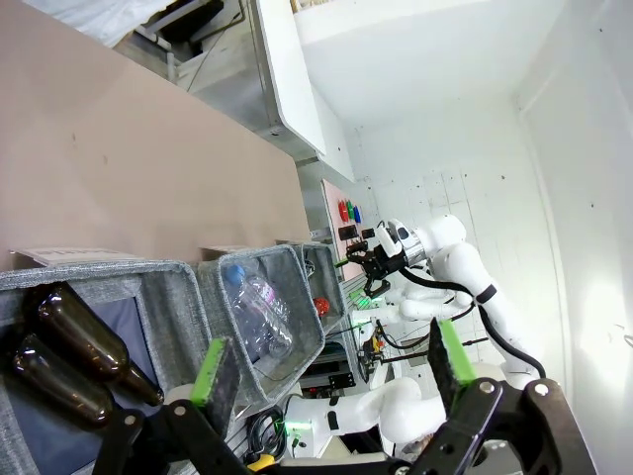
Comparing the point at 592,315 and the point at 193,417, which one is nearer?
the point at 193,417

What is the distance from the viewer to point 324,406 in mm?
949

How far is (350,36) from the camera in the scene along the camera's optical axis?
1.919 metres

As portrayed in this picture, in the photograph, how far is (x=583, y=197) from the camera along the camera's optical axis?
2499 millimetres

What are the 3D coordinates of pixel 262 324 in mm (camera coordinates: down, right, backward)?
(161, -107, -695)

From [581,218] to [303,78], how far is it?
2.692 m

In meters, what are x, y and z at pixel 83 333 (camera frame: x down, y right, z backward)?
(0.081, -0.206, -0.264)

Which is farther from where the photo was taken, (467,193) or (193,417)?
(467,193)

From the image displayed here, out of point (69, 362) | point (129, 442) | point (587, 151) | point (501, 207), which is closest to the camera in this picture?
point (129, 442)

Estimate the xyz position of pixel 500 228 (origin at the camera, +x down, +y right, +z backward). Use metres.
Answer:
(-0.153, 1.918, -3.396)

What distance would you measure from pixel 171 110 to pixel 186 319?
1.219 feet

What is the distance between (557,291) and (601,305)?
2.557 ft

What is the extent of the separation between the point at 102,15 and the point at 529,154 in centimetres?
391.2

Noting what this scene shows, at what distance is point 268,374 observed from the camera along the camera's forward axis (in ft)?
1.997

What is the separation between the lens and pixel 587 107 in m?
2.076

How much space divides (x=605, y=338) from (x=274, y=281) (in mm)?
3210

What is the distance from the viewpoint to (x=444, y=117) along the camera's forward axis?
3.506 m

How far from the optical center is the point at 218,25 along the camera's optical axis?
7.286 ft

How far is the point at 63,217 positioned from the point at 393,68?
2.643 metres

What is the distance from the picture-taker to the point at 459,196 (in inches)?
138.38

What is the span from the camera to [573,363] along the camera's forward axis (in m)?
3.052

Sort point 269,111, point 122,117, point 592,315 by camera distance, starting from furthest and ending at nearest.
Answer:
point 592,315
point 269,111
point 122,117

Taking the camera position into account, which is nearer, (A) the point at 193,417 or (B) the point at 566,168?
(A) the point at 193,417
